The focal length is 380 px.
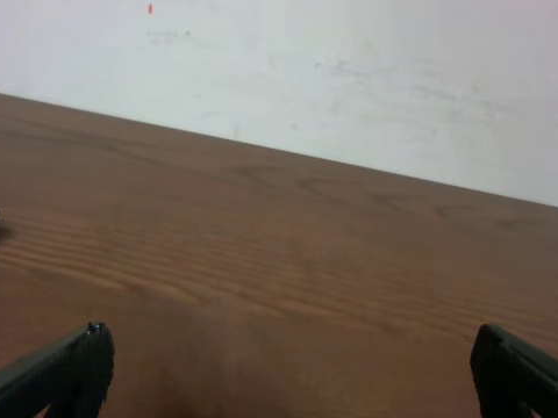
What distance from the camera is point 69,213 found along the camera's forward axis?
0.378 m

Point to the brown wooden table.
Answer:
(297,251)

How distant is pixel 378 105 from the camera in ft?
1.904

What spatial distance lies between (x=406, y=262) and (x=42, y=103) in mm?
580

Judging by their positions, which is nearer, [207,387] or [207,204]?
[207,387]

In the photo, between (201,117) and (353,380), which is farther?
(201,117)

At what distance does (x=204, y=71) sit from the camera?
56.8 cm

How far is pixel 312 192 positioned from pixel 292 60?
200 mm

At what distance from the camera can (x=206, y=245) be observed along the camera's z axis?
14.84 inches

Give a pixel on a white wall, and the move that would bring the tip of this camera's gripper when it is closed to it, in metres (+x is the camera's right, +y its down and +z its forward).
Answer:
[379,80], offset (0.150, -0.227, 0.467)

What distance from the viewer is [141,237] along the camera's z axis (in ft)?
1.208

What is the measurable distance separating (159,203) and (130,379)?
21.3 centimetres

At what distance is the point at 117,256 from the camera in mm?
341

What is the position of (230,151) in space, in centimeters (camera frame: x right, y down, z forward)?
(-7.3, -8.7, 57.5)

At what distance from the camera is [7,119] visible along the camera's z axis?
0.523 meters

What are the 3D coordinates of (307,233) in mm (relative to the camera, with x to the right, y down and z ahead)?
(33, 28, 429)

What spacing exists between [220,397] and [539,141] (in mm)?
624

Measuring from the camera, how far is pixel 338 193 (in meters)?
0.529

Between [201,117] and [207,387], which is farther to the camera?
[201,117]
